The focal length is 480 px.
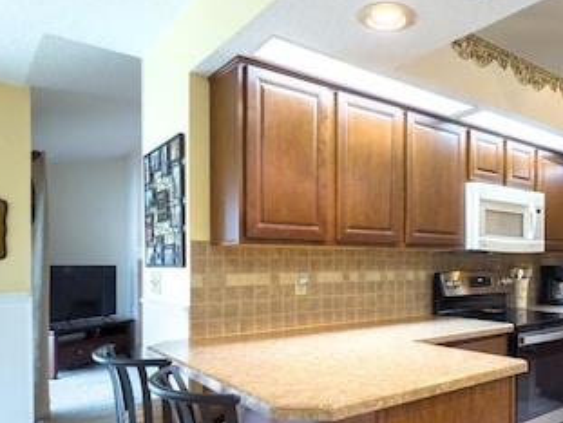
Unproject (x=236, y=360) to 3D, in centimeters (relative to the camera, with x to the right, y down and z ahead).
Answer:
(-15, 56, 179)

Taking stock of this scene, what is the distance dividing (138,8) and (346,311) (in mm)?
1798

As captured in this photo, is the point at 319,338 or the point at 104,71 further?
the point at 104,71

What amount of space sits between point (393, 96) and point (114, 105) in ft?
8.16

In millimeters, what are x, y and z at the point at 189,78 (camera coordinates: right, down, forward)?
(-380, -582, 2446)

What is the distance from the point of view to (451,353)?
1.70 m

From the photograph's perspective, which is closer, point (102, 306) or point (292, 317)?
point (292, 317)

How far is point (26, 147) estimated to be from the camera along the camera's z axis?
3.80m

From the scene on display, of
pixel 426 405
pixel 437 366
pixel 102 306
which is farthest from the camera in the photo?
pixel 102 306

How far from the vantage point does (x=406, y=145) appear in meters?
2.67

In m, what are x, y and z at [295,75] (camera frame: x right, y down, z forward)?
(0.10, -0.61, 2.37)

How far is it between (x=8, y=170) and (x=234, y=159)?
2.17 m

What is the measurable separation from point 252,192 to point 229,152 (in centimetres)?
22

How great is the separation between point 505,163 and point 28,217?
129 inches

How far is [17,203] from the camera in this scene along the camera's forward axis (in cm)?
370

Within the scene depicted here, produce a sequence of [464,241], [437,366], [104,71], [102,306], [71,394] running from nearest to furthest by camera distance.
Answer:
[437,366] → [464,241] → [104,71] → [71,394] → [102,306]

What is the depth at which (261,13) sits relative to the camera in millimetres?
1863

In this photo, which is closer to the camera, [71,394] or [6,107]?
[6,107]

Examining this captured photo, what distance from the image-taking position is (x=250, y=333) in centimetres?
241

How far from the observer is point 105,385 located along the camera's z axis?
17.8 ft

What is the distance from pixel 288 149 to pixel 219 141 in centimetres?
31

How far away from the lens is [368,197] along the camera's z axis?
2500mm

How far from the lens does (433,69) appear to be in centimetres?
241
